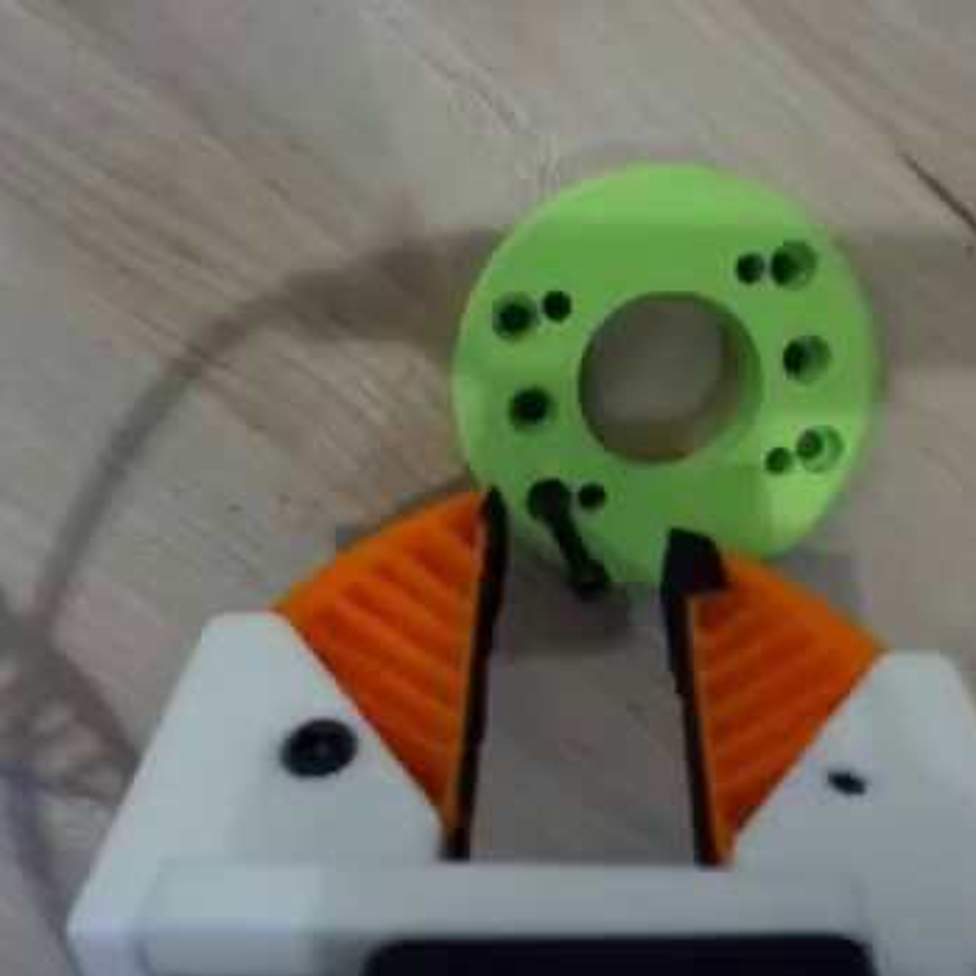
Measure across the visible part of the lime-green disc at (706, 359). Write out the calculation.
Actual size ≈ 8.7 cm
Edges: (458, 419), (872, 320)
Size in pixels = √((872 − 458)² + (419 − 320)²) = 426 px
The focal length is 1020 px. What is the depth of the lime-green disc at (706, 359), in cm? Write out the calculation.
Depth = focal length × actual size ÷ size in pixels = 1020 × 8.7 ÷ 426 = 20.8 cm
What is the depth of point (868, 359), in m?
0.210
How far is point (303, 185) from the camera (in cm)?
21.5
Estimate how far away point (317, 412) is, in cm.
22.2
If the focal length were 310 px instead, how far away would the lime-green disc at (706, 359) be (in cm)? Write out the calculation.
Depth = focal length × actual size ÷ size in pixels = 310 × 8.7 ÷ 426 = 6.3 cm
